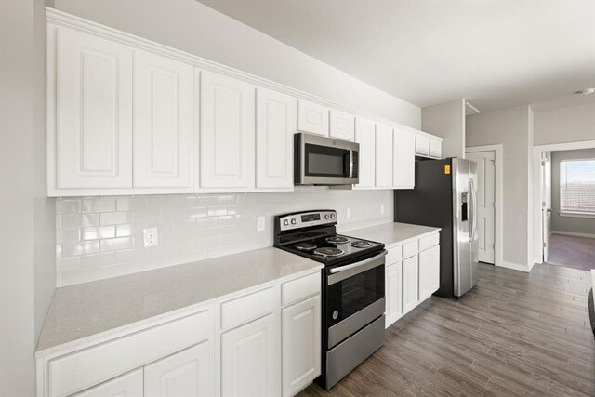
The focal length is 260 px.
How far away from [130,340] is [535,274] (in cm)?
556

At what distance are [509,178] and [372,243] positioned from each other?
149 inches

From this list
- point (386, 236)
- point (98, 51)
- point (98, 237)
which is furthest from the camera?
point (386, 236)

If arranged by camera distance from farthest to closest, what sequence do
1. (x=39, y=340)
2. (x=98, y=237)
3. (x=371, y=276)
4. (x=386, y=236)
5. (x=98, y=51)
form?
(x=386, y=236) → (x=371, y=276) → (x=98, y=237) → (x=98, y=51) → (x=39, y=340)

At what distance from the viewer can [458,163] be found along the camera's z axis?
131 inches

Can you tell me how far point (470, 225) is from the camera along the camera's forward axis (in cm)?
359

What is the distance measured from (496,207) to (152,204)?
5.35m

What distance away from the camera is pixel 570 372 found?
80.8 inches

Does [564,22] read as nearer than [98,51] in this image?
No

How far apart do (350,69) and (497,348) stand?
10.1 ft

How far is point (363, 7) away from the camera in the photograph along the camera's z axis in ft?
6.48

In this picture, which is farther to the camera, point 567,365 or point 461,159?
point 461,159

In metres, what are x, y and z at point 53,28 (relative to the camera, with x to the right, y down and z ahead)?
(-1.06, -0.74, 1.15)

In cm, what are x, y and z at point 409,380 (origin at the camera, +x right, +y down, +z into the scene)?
(84, 136, 198)

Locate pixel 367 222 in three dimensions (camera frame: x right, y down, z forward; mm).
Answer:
(897, 309, 3383)

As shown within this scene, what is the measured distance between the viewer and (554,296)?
3441 mm

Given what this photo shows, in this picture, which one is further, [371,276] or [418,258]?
[418,258]

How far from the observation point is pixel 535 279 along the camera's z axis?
405cm

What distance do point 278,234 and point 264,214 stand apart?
0.70 feet

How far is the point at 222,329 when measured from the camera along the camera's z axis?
4.50 ft

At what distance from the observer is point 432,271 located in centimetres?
325

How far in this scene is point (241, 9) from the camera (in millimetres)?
1980

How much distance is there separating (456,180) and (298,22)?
8.43ft
